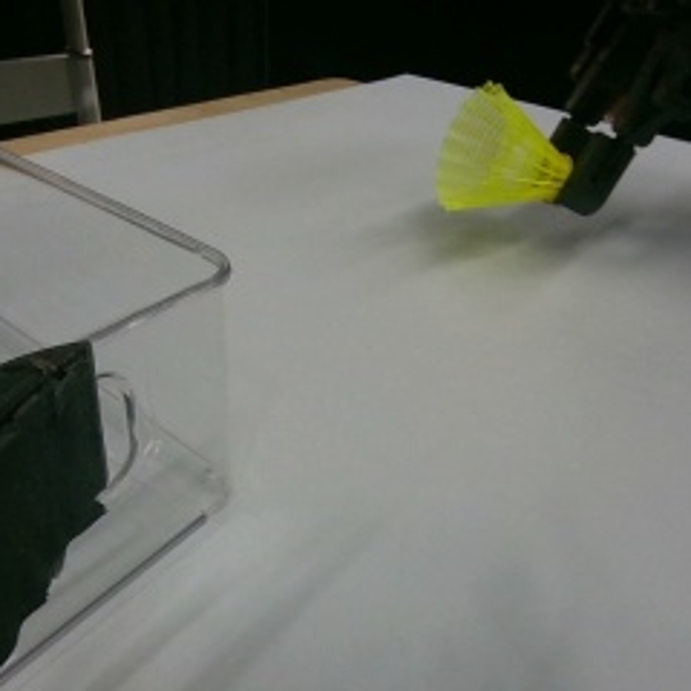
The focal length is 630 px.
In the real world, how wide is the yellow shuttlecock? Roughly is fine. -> 6 cm.
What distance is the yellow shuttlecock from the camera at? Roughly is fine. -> 32 cm.
